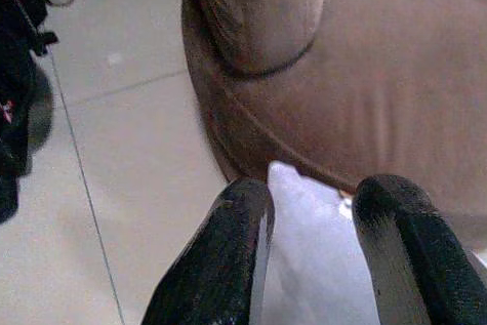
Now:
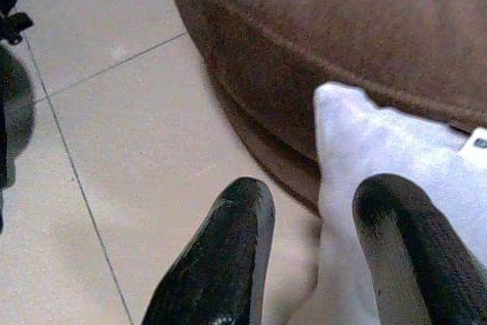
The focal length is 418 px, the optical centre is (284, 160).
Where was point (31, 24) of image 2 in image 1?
[56, 40]
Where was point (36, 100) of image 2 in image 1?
[54, 107]
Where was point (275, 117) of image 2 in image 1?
[246, 161]
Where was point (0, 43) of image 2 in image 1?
[29, 54]
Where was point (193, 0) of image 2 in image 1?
[203, 77]
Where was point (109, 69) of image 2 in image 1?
[118, 90]
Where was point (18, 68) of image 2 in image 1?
[43, 77]
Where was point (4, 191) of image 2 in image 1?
[21, 179]
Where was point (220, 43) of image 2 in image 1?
[217, 108]
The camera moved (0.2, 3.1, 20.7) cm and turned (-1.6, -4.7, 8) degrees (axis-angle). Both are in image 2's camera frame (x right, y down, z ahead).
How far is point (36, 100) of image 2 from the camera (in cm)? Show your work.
In image 1: (54, 107)
Lens distortion: small
With the camera's turn undone = (54, 107) rotated by (1.6, 4.7, -8) degrees = (91, 127)
Disparity in x = 91 - 36 = 55 px
Pixels from centre = 91 - 284 = -193 px
Depth = (focal length * move right - pixels from centre * move ahead) / disparity = (418 * 0.2 - (-193) * 20.7) / 55 = (83.6 - (-3995.1)) / 55 = 4078.7 / 55 = 74.2 cm
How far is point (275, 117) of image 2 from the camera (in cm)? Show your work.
In image 1: (246, 161)
Lens distortion: small
With the camera's turn undone = (246, 161) rotated by (1.6, 4.7, -8) degrees = (280, 152)
Disparity in y = 152 - 117 = 35 px
Pixels from centre = 152 - 160 = -8 px
Depth = (focal length * move down - pixels from centre * move ahead) / disparity = (418 * 3.1 - (-8) * 20.7) / 35 = (1295.8 - (-165.6)) / 35 = 1461.4 / 35 = 41.8 cm
